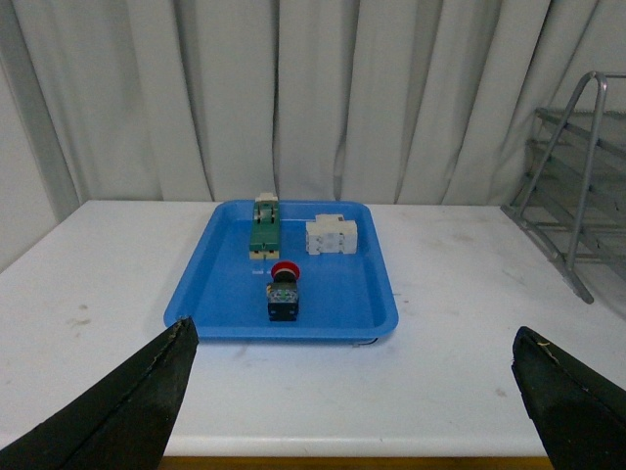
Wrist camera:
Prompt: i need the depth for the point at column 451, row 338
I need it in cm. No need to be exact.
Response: approx. 44 centimeters

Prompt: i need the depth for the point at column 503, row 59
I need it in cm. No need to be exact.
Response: approx. 58 centimeters

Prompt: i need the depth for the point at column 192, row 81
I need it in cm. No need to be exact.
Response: approx. 61 centimeters

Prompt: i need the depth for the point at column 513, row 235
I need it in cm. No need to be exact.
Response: approx. 65 centimeters

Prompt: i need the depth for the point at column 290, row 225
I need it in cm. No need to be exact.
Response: approx. 67 centimeters

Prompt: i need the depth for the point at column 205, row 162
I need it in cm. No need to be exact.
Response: approx. 68 centimeters

